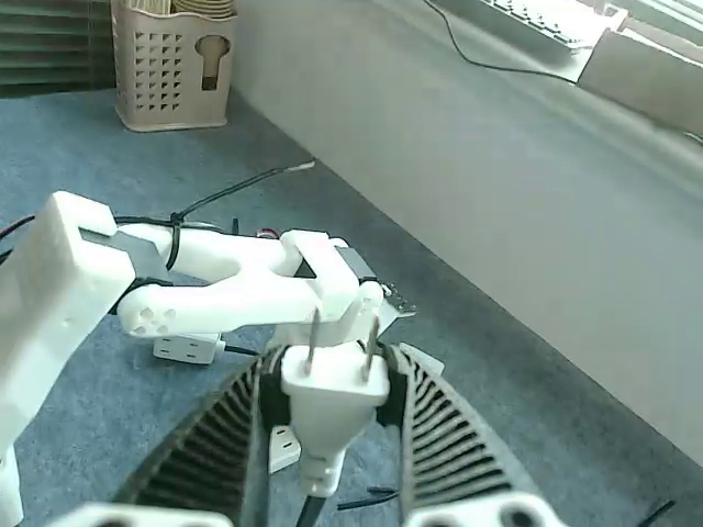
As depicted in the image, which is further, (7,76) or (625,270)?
(7,76)

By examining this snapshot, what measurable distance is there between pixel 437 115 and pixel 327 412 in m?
0.532

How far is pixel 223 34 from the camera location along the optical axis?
64.5cm

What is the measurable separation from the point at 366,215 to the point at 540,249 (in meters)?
0.210

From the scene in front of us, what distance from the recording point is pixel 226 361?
423 millimetres

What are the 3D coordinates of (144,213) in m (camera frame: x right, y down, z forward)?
(-0.226, -0.052, 0.511)

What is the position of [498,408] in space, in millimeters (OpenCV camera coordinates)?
(128, 139, 476)

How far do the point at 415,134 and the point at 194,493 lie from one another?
587 millimetres

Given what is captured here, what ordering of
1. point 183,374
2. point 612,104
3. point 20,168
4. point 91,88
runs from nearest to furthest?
point 183,374, point 612,104, point 20,168, point 91,88

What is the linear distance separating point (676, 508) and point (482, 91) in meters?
0.454

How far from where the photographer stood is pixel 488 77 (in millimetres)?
532

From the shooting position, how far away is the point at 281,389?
0.111 metres

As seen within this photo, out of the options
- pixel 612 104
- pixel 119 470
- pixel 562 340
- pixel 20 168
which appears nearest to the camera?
pixel 119 470

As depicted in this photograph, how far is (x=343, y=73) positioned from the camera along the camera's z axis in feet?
2.198

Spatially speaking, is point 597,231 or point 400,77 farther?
point 400,77

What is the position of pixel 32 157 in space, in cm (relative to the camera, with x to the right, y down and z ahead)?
(-35.1, -11.3, 52.6)

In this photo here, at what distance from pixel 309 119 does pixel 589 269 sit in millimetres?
451

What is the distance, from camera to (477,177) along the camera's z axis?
0.585m

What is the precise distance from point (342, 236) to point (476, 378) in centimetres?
21.7

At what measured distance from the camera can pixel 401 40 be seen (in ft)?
1.929

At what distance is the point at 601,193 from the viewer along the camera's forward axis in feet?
1.622

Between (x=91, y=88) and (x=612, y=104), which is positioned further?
(x=91, y=88)

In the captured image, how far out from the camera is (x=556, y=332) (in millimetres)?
586
